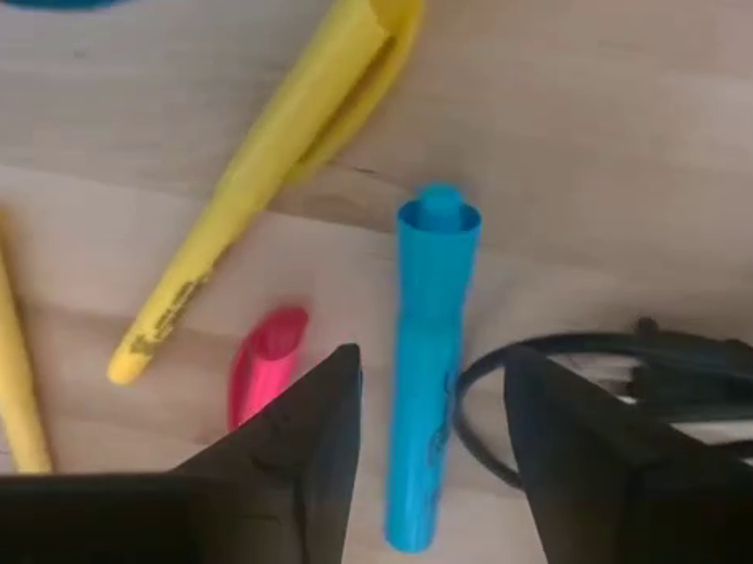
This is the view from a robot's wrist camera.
[request] Which way would a fan aimed from the blue marker at (441, 221) at the pink marker at (269, 350) push the air, right or left as seen by the camera?
[1] left
[2] right
[reply] 1
[request] Would sliding the blue marker at (441, 221) a little leftward in the image bring it nearer to the pink marker at (269, 350)?
[1] no
[2] yes
[reply] 2
